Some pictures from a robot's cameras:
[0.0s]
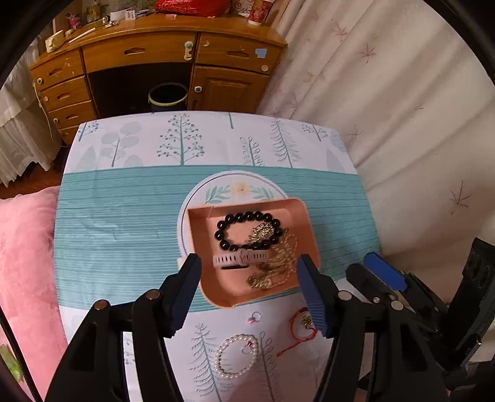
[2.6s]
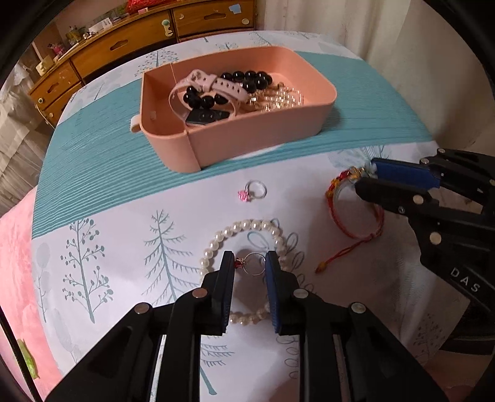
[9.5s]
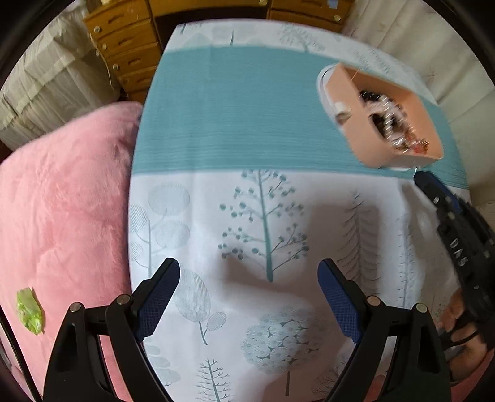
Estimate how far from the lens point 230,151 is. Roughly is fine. about 19 cm
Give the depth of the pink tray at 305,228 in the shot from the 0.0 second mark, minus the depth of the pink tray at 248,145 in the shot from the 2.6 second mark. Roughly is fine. 13 cm
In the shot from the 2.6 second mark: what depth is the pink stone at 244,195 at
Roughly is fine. about 15 cm
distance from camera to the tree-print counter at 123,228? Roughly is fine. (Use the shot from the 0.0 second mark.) about 24 cm
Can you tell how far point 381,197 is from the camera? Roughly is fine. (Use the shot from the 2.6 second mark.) about 10 cm
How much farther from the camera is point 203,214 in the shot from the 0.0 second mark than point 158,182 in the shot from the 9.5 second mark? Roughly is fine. 8 cm
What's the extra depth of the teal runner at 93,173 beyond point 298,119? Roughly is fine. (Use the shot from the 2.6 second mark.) about 2 cm
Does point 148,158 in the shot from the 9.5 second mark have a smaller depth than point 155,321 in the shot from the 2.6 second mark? no
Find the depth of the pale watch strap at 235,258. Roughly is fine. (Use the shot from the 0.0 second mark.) about 23 cm
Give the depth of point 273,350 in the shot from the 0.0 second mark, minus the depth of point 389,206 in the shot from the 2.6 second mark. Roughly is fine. 14 cm
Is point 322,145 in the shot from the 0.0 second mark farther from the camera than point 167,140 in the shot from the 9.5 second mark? yes
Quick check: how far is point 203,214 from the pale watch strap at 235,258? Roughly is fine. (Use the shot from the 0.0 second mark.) about 8 cm
